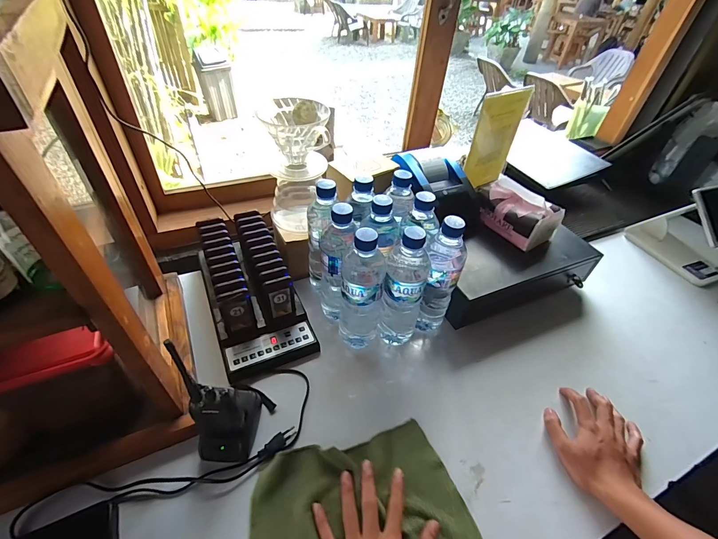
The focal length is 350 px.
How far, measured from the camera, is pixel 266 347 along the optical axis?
1.819ft

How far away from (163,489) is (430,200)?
0.520m

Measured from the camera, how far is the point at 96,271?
307mm

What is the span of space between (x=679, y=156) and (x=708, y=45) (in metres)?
0.308

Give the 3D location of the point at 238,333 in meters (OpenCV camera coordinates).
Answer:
(-0.193, 0.103, 0.555)

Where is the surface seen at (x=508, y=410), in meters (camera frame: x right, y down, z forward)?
(0.228, 0.216, 0.528)

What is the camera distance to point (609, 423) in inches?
19.01

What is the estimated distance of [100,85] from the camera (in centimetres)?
56.0

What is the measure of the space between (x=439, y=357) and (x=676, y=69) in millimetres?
1113

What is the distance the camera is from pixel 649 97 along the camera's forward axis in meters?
1.035

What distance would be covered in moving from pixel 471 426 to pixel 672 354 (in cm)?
42.9

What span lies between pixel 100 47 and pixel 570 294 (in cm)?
94.5

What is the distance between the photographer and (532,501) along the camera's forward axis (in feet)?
1.461

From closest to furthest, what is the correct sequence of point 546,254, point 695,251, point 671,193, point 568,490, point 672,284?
point 568,490 < point 546,254 < point 672,284 < point 695,251 < point 671,193

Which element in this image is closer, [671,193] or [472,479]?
[472,479]

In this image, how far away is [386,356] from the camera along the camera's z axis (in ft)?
1.919

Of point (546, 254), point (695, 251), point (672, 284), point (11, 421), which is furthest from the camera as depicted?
point (695, 251)

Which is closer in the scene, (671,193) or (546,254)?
(546,254)

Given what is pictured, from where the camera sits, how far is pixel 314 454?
453 mm

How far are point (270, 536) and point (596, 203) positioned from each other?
105.9 centimetres

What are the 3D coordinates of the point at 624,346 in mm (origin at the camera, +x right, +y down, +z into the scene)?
(496, 145, 646)

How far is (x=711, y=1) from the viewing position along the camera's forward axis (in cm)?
86.8

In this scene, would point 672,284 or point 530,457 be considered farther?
point 672,284
